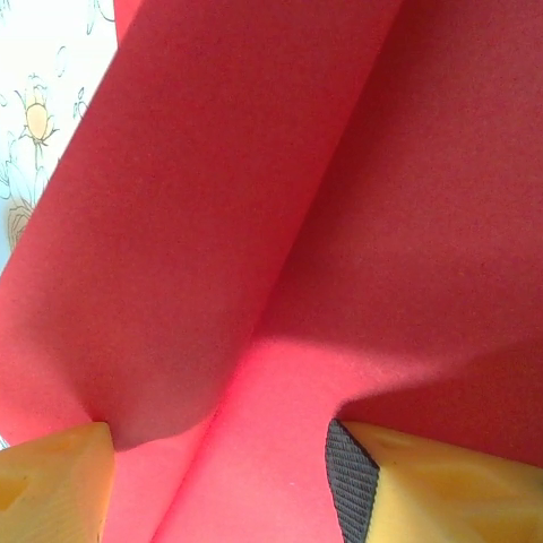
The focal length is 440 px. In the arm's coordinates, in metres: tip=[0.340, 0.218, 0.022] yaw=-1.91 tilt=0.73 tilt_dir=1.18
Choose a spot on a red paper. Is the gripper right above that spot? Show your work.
Red paper: pixel (231, 170)
Spot straight below the gripper: (253, 416)
Offset right in the image ~ 0.000 m
Offset up in the image ~ 0.056 m
Image right, in the arm's axes = (cos(yaw), sin(yaw)) = (cos(-1.91), sin(-1.91)) = (-0.333, -0.943)
Image up, in the arm's axes = (-sin(yaw), cos(yaw)) = (0.943, -0.333)
Move = offset right * image right + offset up * image up = 0.000 * (-0.333, -0.943) + 0.056 * (0.943, -0.333) = (0.053, -0.019) m
Target = tip + move = (0.340, 0.218) + (0.053, -0.019) = (0.393, 0.199) m
Length of the move = sqrt(0.053**2 + (-0.019)**2) = 0.056 m
Lined up (within 0.02 m)? 0.056 >= 0.02, so no
